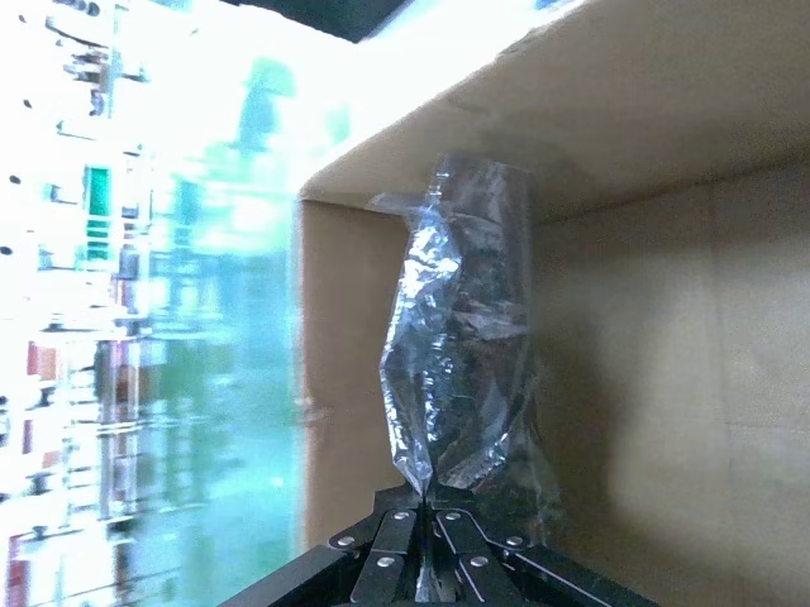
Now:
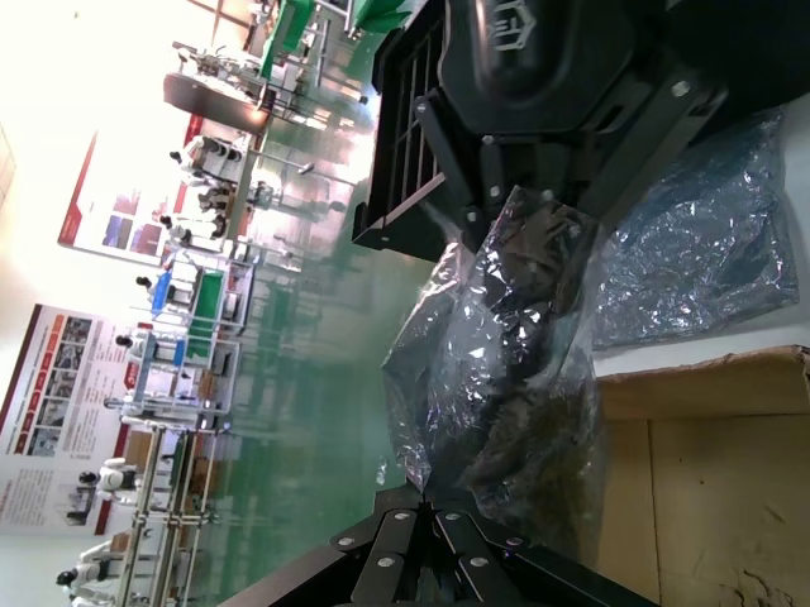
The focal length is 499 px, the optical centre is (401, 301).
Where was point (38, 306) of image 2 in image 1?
out of view
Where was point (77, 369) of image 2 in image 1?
out of view
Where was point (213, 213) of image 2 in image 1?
[82, 87]
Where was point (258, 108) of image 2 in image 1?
out of view
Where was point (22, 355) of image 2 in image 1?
out of view
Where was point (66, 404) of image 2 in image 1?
out of view
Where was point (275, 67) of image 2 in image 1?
out of view
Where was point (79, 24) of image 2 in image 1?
out of view
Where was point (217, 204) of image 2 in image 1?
[85, 75]
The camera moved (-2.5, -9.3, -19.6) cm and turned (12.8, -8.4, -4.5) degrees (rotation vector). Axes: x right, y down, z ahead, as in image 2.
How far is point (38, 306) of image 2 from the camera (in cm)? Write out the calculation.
Match in image 1: out of view, so can't triangulate
Depth by eye ≈ 650.6 cm
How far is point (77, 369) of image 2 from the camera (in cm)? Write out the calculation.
Match in image 1: out of view, so can't triangulate
Depth by eye ≈ 659.9 cm
